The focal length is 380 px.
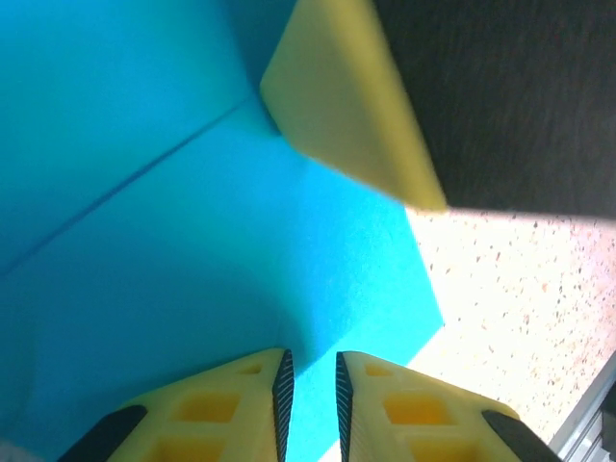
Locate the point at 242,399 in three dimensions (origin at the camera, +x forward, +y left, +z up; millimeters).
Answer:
(66, 12, -30)

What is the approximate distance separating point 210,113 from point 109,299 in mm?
39

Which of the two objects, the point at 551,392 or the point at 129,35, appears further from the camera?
the point at 551,392

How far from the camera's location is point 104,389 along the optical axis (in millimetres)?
71

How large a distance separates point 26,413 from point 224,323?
37 mm

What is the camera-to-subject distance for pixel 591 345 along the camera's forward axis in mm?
216

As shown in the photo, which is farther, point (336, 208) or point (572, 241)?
point (572, 241)

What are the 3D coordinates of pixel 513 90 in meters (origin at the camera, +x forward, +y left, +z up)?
(0.039, -0.022, 0.015)

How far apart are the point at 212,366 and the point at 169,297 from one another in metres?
0.020

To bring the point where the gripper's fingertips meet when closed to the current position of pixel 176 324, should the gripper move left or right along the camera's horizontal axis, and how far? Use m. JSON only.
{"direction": "left", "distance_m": 0.028}

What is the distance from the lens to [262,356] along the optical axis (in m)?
0.083

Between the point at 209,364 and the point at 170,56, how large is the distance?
62 millimetres

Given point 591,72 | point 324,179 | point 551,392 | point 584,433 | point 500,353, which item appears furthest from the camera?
point 584,433

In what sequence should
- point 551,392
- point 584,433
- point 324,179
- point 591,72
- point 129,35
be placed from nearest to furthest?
point 591,72
point 129,35
point 324,179
point 551,392
point 584,433

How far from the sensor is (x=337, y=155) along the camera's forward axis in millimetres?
60

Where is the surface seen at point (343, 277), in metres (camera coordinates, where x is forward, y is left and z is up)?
(0.098, -0.009, -0.012)

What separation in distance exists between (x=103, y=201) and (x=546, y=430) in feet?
0.809

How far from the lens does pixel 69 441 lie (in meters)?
0.070

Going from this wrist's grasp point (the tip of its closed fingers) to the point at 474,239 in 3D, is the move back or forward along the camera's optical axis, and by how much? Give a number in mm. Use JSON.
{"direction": "forward", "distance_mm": 34}

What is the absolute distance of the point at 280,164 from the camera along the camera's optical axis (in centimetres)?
8.1

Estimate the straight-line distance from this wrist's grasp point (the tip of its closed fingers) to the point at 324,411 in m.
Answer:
0.021

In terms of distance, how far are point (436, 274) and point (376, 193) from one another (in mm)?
39

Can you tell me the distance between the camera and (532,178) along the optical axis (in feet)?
0.143

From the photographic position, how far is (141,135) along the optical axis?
65mm

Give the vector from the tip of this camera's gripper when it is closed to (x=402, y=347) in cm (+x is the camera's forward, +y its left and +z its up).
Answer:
(2.5, -2.9, -0.3)

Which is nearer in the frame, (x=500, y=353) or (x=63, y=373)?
(x=63, y=373)

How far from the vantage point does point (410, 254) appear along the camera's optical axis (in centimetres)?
11.1
